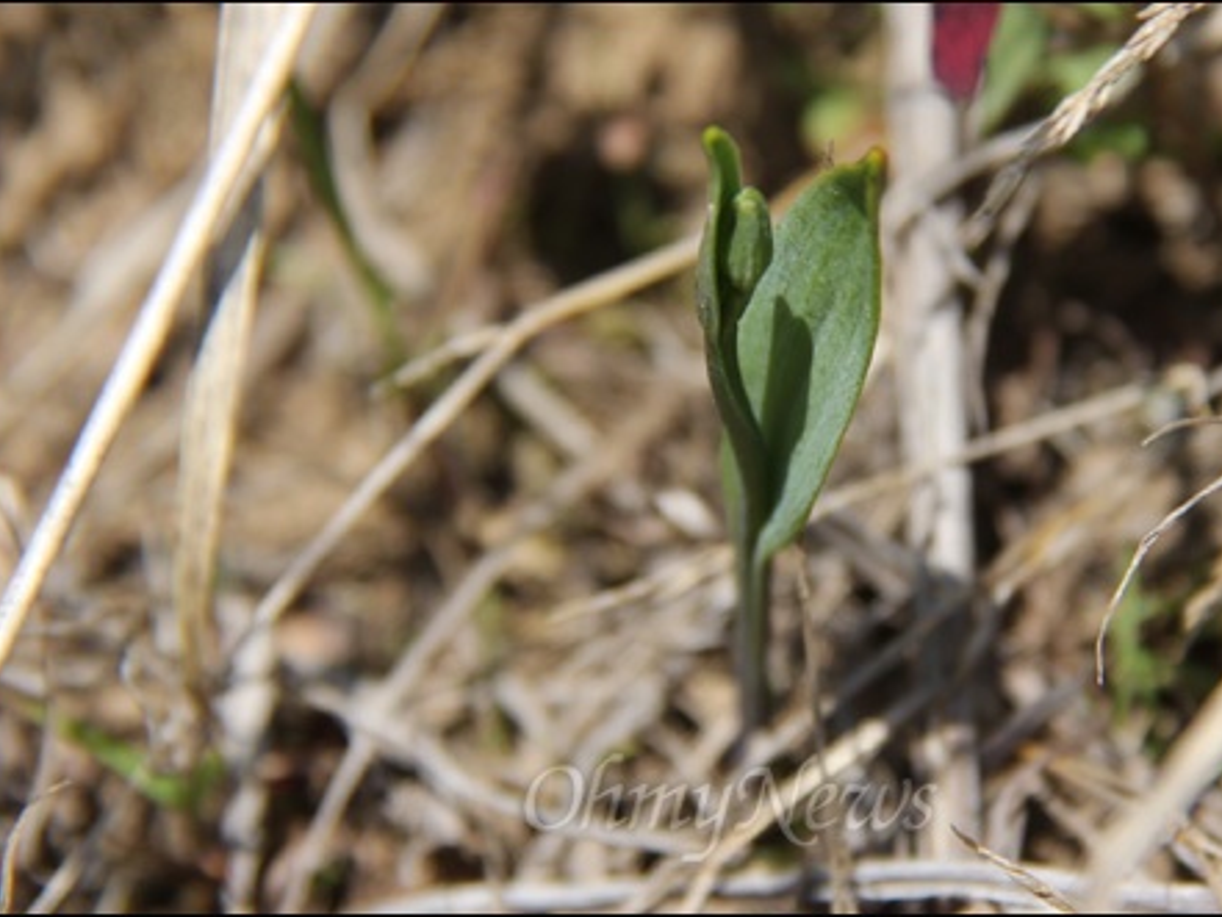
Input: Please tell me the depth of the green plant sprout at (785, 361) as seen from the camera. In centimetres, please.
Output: 25.2
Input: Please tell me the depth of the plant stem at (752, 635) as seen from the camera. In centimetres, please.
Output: 29.1
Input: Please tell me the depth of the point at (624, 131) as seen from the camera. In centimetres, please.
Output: 38.8
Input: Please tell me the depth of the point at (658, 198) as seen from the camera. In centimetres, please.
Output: 38.9
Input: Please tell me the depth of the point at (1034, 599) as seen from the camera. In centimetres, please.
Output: 32.4
